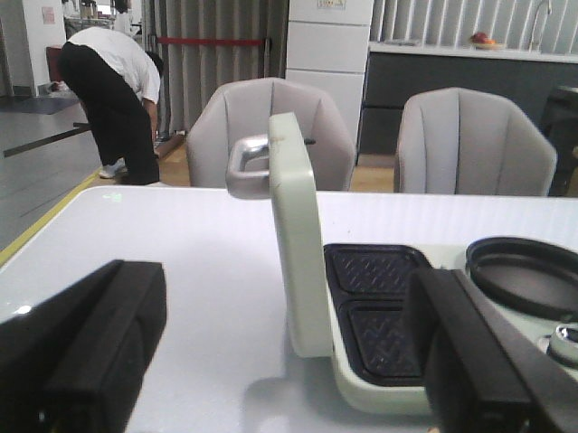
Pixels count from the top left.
**What distance separates point (x=416, y=356) from the camera in inches? Round it. Tell me briefly.**
About 4 in.

**Distance of point (x=268, y=287) relative to point (x=492, y=264) in inches? Round it. Tell me briefly.**
Looks like 11 in.

**How much larger is the depth of point (x=421, y=111) than that of point (x=96, y=332) in inches? Round it. Tell me briefly.**
Looks like 49 in.

